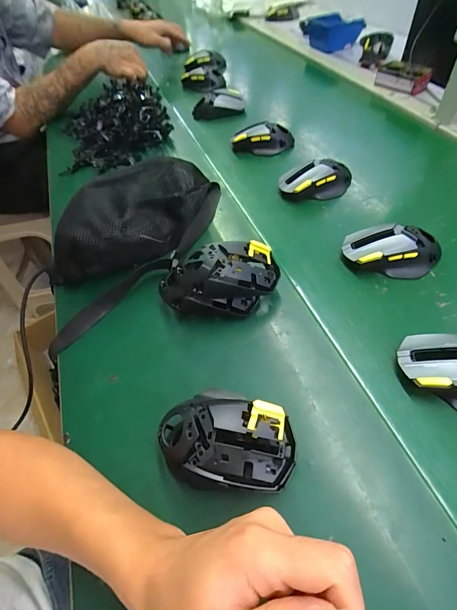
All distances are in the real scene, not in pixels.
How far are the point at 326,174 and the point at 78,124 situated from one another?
572 mm

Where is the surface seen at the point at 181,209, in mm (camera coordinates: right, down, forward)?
(-65, -133, 456)

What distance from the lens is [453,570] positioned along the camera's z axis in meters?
0.237

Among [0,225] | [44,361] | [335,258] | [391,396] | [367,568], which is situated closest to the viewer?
[367,568]

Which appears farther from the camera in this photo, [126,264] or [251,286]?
[126,264]

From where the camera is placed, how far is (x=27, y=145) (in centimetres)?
84.8

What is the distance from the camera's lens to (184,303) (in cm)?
38.3

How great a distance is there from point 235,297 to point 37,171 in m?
0.838

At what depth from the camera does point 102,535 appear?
21.0 centimetres

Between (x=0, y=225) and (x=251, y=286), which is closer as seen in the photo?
(x=251, y=286)

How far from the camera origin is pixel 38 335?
3.783ft

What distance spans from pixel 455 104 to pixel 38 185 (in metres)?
1.007

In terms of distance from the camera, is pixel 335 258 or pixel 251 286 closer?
pixel 251 286

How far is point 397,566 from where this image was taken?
0.795 feet

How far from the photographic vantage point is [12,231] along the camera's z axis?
103.8 centimetres

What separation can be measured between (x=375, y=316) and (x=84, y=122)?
0.727 metres

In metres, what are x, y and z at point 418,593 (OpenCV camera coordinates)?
(0.135, 0.205, 0.232)

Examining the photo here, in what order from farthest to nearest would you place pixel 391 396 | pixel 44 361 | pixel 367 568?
pixel 44 361 → pixel 391 396 → pixel 367 568

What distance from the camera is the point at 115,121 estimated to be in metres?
0.676

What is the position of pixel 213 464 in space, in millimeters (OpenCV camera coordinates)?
(-12, 124, 253)

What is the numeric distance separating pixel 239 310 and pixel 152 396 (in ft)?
0.445

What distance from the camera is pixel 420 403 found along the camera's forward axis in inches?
12.39

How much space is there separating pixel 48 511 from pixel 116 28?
3.204 feet
